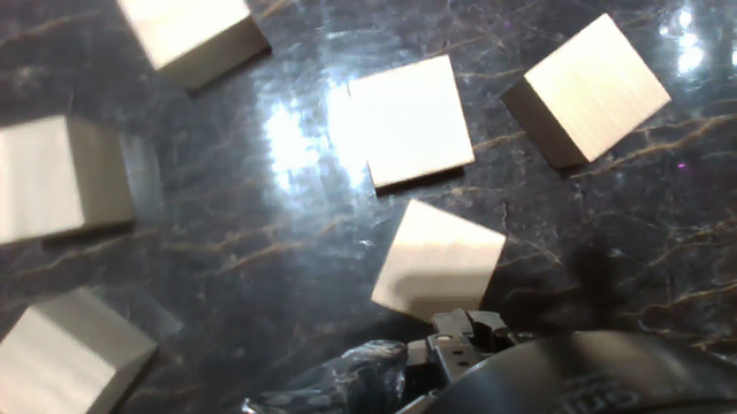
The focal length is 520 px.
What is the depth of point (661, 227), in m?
0.348
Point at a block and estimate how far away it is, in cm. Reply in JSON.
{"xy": [587, 96], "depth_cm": 29.0}
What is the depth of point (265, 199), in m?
0.347
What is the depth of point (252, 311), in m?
0.346
